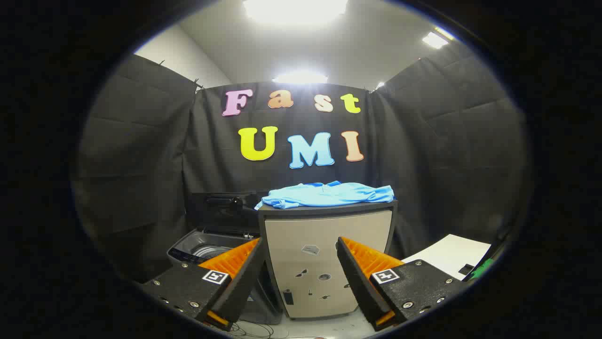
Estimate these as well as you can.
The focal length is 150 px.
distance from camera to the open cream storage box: not found
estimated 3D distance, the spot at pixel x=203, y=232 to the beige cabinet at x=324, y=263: 609 mm
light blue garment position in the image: x=327, y=194
